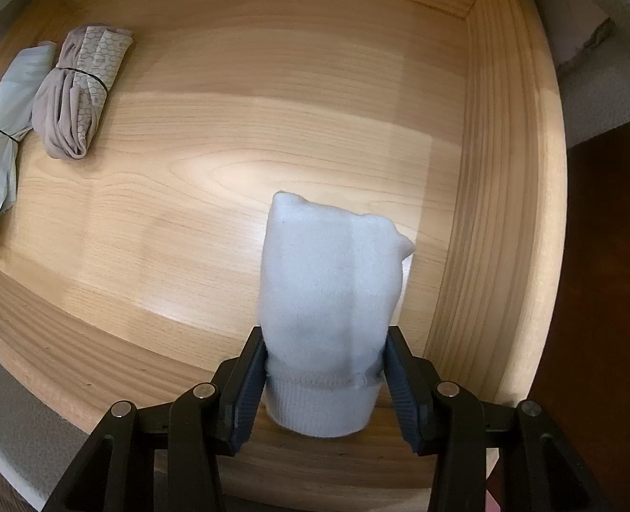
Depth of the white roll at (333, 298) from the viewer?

roughly 3.8 in

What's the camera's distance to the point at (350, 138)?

roughly 5.8 in

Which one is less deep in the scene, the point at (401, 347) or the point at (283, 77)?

the point at (401, 347)

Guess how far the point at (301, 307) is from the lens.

roughly 3.8 in

